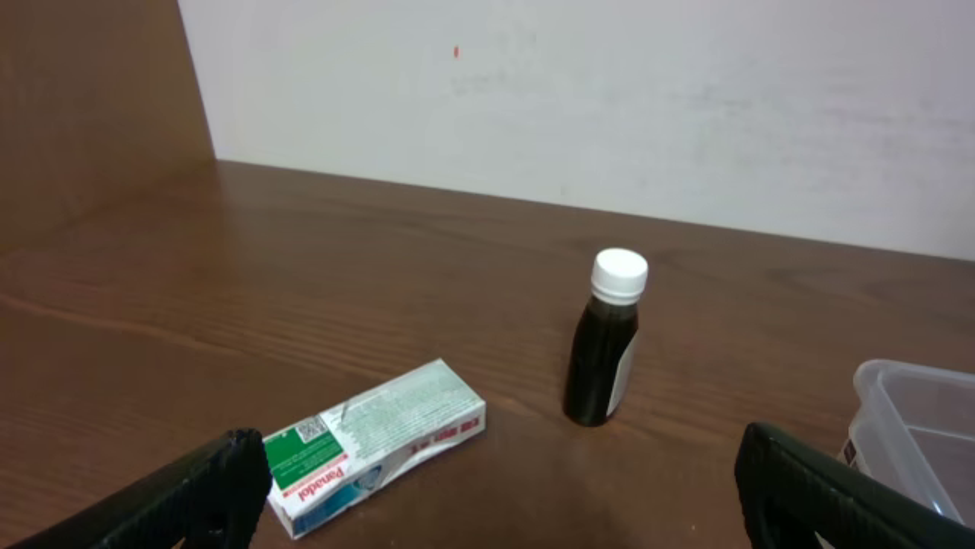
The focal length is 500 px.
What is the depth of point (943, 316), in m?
0.447
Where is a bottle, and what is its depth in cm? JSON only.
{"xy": [604, 342], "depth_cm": 28.7}
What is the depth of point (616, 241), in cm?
54.3
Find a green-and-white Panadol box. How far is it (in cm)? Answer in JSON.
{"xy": [343, 452], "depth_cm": 25.5}
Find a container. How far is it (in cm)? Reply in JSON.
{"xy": [908, 449], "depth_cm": 18.4}
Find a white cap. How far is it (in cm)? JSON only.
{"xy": [620, 264], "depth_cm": 27.2}
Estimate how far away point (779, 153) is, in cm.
52.7
